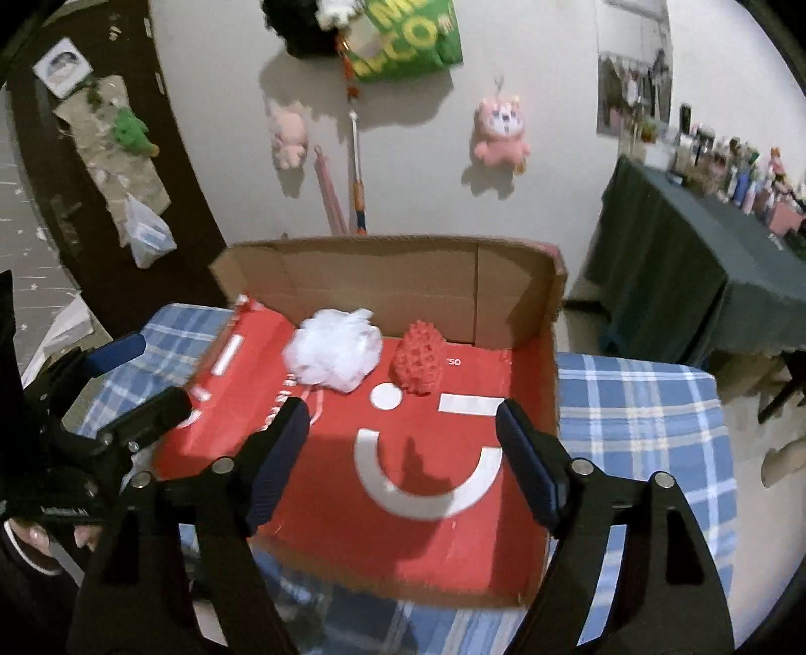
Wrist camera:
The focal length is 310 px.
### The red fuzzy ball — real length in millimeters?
71 mm.

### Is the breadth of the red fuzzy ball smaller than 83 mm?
Yes.

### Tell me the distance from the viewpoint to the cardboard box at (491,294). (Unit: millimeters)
287 mm.

